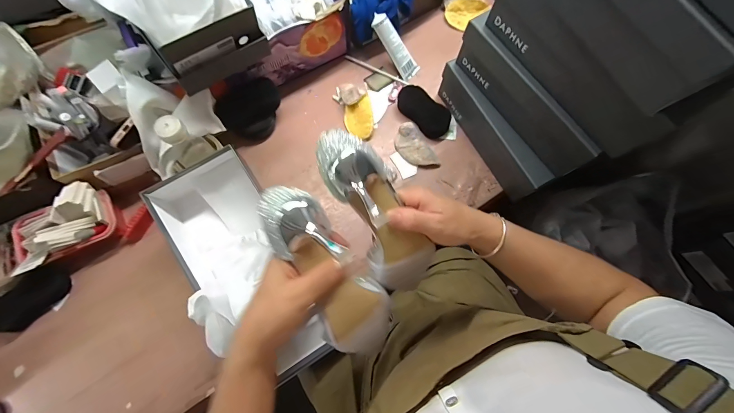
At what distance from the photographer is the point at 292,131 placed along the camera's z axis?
2.189 feet

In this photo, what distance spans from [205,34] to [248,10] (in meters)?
0.076

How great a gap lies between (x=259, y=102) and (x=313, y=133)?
12.4 centimetres

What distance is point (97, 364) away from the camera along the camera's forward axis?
547 mm

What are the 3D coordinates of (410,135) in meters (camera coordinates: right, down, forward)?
(0.093, -0.150, 0.651)

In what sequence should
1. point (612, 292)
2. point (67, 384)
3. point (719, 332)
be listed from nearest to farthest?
point (719, 332)
point (612, 292)
point (67, 384)

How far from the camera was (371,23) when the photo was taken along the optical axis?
0.642 m

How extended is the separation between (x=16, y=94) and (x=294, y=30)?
1.640ft

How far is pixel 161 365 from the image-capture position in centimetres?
55.9

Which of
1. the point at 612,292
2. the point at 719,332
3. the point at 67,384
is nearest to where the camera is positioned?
the point at 719,332

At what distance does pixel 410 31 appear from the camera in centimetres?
78.4

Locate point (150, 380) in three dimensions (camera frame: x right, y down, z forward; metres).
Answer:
(-0.385, 0.309, 0.550)

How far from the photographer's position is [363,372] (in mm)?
518

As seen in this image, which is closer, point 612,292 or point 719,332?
point 719,332

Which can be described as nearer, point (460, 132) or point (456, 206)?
point (456, 206)

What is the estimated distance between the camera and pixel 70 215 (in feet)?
1.772

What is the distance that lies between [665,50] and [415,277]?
0.357 meters

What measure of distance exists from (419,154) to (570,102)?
269mm

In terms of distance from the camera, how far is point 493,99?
1.877ft

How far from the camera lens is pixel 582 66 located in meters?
0.399

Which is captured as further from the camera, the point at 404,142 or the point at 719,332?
the point at 404,142

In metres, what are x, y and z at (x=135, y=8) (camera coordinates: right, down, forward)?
(-0.302, -0.257, 0.402)

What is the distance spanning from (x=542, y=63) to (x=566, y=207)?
1.386 feet
